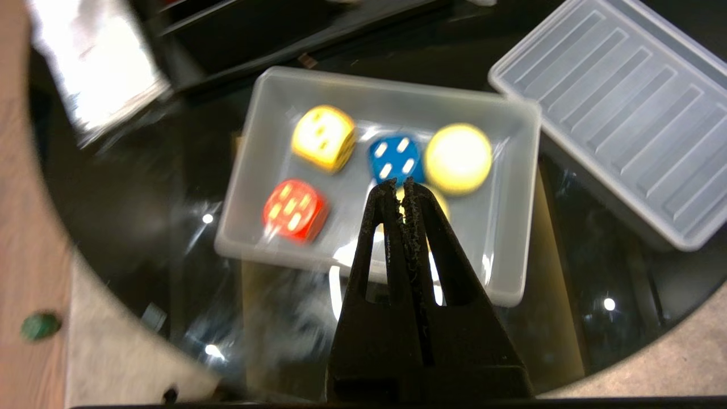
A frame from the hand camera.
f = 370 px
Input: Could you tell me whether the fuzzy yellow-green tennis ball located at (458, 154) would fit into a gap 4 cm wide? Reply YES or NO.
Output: NO
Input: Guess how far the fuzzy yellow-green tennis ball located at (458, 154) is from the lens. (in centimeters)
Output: 33.3 cm
